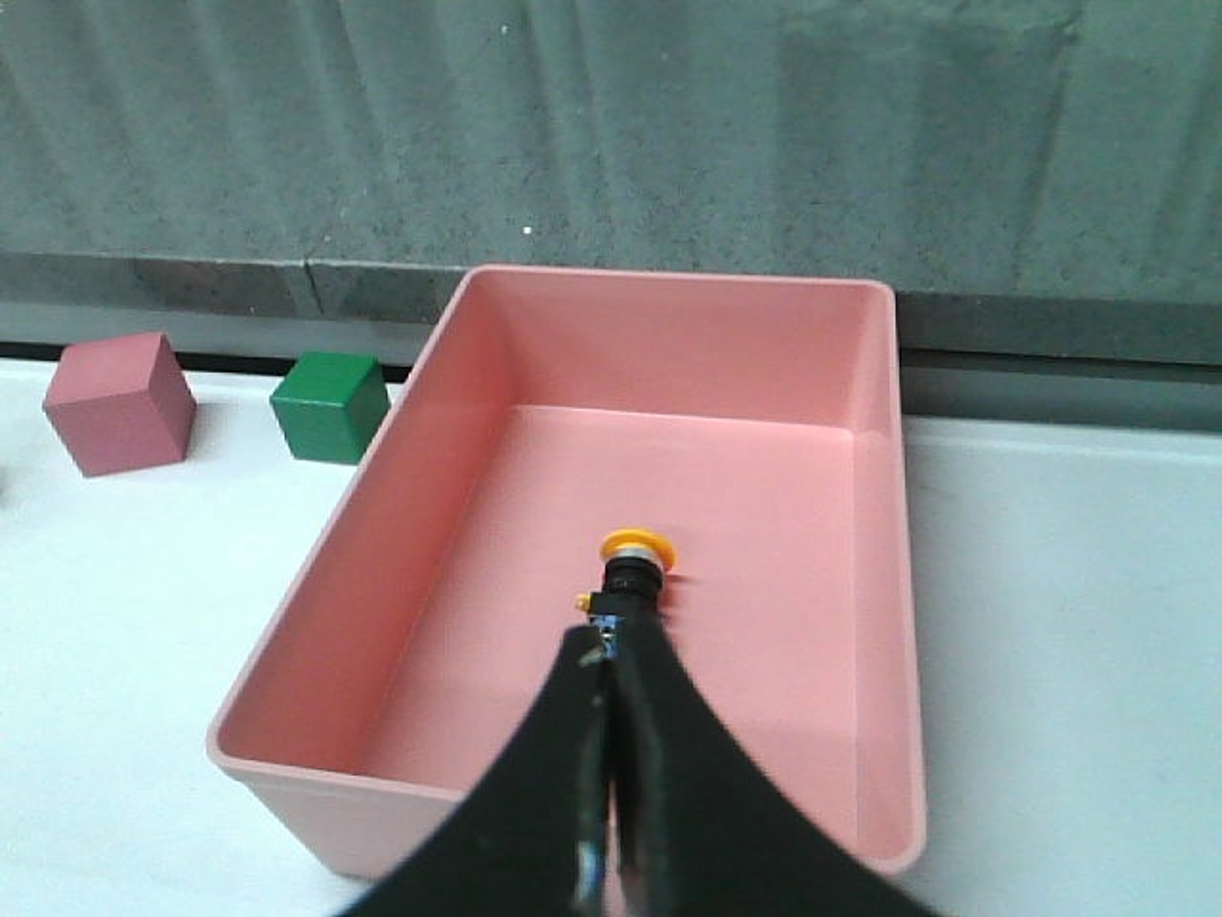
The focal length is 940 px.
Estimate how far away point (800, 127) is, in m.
0.688
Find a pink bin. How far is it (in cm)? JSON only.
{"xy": [718, 411], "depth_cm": 57.9}
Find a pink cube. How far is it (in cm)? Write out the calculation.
Position in the image: (121, 405)
Edge pixels: (108, 338), (130, 468)
Span in the image = √((130 − 108)² + (468 − 338)²) = 132 px
Real span ≈ 8.0 cm
Depth = focal length × real span ÷ span in the image = 940 × 8.0 ÷ 132 = 57.0 cm
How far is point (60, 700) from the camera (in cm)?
45.6
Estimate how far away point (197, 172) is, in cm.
66.4
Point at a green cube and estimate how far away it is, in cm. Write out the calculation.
Position in the image: (329, 402)
Edge pixels: (325, 461), (333, 355)
Span in the image = √((333 − 325)² + (461 − 355)²) = 106 px
Real span ≈ 6.5 cm
Depth = focal length × real span ÷ span in the image = 940 × 6.5 ÷ 106 = 57.6 cm
